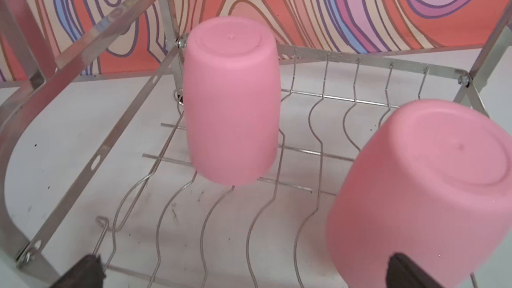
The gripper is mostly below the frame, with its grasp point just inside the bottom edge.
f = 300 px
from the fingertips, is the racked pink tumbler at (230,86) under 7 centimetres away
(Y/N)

N

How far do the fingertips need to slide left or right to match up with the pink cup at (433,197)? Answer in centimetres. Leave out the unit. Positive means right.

+7.7

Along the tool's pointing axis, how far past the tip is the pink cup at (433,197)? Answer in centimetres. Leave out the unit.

2.9

